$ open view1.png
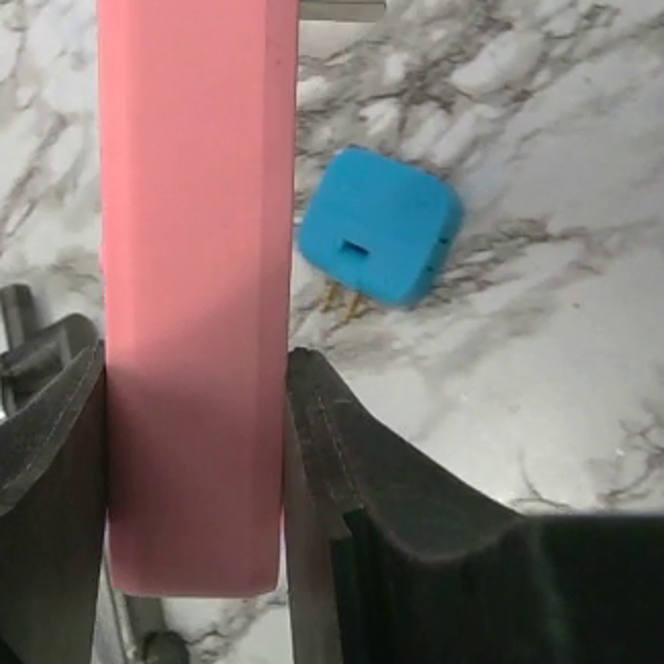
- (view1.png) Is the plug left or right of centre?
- left
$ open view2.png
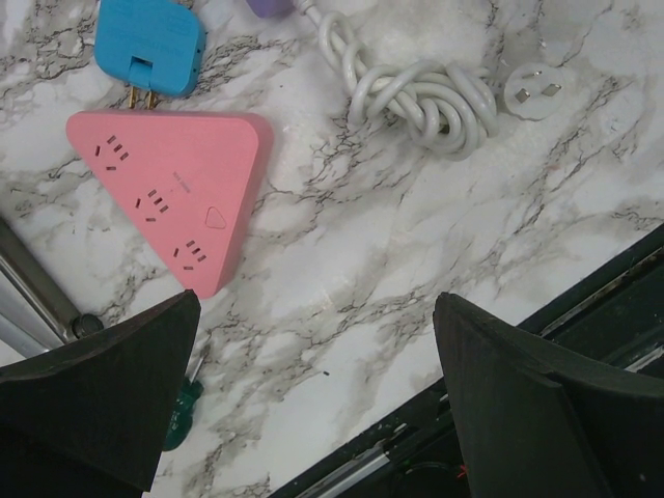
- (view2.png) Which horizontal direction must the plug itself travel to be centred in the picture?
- left
